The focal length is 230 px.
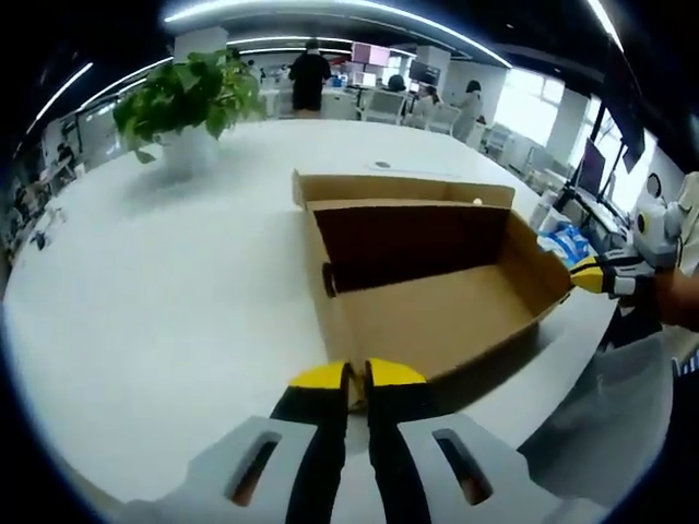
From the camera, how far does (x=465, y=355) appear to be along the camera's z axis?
8.15 inches

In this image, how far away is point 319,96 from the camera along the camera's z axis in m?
2.211

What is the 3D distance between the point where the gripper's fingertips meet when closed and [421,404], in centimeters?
6.0

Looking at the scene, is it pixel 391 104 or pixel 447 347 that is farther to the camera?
pixel 391 104

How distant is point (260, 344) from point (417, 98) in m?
3.876

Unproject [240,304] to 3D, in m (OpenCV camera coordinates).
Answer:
(-0.123, 0.046, 0.216)

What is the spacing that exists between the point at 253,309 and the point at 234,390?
87 mm

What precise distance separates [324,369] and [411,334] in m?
0.143

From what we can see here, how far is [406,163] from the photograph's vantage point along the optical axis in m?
0.581

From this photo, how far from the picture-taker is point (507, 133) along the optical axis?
337.8cm

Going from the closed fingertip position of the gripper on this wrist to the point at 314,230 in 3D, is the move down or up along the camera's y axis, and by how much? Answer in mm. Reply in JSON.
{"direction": "up", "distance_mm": 73}

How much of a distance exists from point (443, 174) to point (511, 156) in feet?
15.229

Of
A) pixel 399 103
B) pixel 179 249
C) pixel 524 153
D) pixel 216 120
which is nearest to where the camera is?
pixel 179 249

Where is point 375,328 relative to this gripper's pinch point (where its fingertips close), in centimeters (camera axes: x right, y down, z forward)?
(2.0, 1.7, 9.7)

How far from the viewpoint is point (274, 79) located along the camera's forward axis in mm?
3738

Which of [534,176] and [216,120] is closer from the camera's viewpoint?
[216,120]

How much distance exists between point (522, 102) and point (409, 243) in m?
5.455

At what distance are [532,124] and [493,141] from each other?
108.1cm

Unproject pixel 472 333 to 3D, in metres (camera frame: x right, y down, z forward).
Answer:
(0.129, 0.083, 0.227)

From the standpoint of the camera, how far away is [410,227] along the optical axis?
0.799ft

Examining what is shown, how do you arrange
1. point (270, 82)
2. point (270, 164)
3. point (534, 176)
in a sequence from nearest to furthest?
1. point (270, 164)
2. point (534, 176)
3. point (270, 82)

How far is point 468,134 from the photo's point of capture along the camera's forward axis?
2.975 meters

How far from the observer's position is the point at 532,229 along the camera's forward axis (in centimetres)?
25.2

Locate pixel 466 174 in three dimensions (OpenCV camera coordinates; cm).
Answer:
(34.0, -26.8, 62.7)

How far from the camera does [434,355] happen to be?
0.203 metres

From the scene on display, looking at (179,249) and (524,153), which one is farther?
(524,153)

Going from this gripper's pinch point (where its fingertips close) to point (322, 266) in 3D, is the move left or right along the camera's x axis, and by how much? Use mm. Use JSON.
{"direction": "left", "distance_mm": 21}
